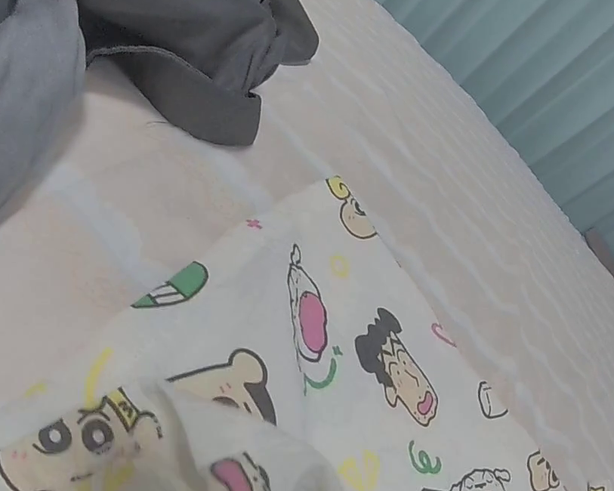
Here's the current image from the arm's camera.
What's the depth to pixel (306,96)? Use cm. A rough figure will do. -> Approximately 31 cm.
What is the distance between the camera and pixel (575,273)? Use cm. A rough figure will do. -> Maybe 70 cm.
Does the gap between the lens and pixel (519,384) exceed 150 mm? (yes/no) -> yes
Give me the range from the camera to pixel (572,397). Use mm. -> I'd say 353 mm.
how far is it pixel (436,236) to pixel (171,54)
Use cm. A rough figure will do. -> Roughly 24 cm in a straight line.
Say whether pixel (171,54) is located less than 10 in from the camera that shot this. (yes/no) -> yes
